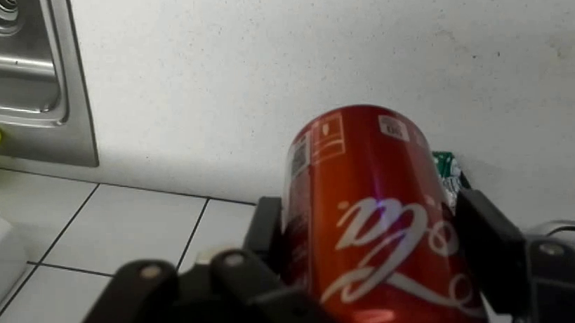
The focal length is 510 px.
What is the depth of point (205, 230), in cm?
84.0
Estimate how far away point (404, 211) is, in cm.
14.0
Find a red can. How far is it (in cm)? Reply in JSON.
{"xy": [376, 263], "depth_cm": 12.8}
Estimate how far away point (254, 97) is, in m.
0.770
